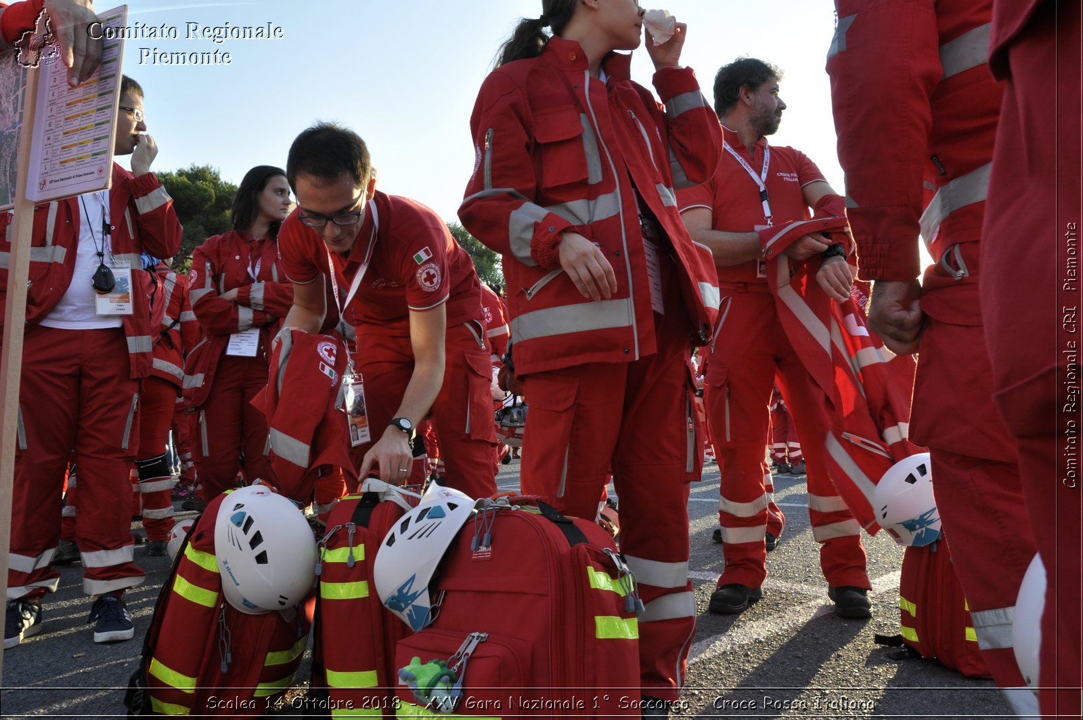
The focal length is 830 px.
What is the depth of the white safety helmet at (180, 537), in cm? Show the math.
Edges: (193, 519), (171, 560)
Real size ≈ 20.0 cm
Apparent size = √((193 − 171)² + (560 − 519)²) = 47 px
Depth = focal length × real size ÷ apparent size = 830 × 20.0 ÷ 47 = 353.2 cm
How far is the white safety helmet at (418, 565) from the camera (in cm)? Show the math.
Edges: (455, 489), (401, 621)
Real size ≈ 36.8 cm
Apparent size = √((455 − 401)² + (621 − 489)²) = 143 px
Depth = focal length × real size ÷ apparent size = 830 × 36.8 ÷ 143 = 213.6 cm
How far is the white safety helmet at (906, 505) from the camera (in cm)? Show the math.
Edges: (908, 456), (907, 547)
Real size ≈ 33.2 cm
Apparent size = √((908 − 907)² + (547 − 456)²) = 91 px
Depth = focal length × real size ÷ apparent size = 830 × 33.2 ÷ 91 = 302.8 cm
